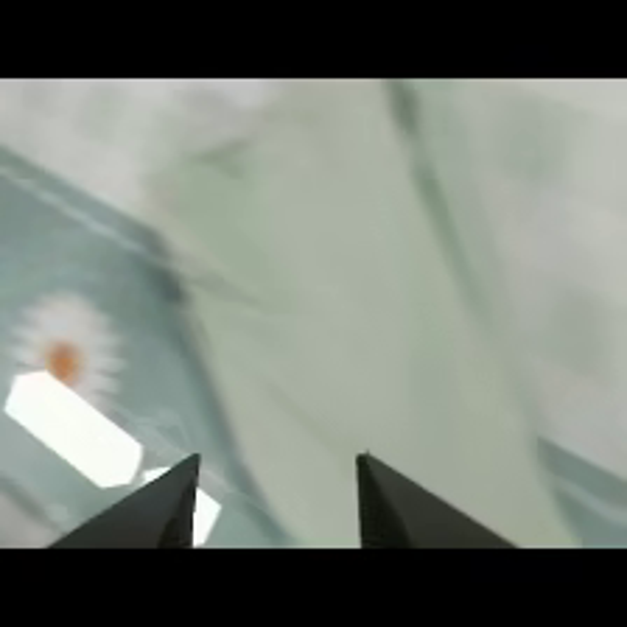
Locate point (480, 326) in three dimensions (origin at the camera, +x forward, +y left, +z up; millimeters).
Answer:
(373, -121, 13)

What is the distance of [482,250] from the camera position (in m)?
0.366

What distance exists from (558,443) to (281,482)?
186 millimetres

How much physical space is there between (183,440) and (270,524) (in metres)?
0.095

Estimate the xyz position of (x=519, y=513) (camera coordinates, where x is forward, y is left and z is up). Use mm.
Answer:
(378, -145, -97)

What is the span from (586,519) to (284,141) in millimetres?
295

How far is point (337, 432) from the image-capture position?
0.429m

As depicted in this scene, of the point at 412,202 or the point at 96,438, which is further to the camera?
the point at 96,438

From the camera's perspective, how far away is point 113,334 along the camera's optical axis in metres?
0.528

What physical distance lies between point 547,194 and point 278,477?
252 mm

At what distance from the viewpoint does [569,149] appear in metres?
0.333

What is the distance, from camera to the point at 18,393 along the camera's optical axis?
23.18 inches

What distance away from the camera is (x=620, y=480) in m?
0.349

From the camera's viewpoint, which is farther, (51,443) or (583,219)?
(51,443)

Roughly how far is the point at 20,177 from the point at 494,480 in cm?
47.2

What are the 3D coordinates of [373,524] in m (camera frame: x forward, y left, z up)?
(0.175, -0.028, -0.048)

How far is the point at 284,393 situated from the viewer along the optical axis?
449 mm

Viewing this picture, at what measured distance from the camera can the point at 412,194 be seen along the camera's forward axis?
383 mm

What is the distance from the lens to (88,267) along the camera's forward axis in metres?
0.540

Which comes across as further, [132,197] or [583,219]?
[132,197]

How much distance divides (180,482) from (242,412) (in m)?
0.301
